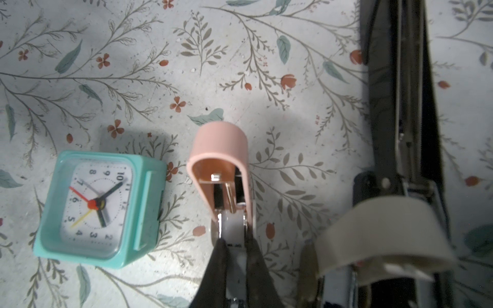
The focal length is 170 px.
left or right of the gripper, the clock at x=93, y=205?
Left.

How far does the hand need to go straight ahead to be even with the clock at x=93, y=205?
17 millimetres.

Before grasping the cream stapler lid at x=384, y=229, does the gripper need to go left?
Nope.

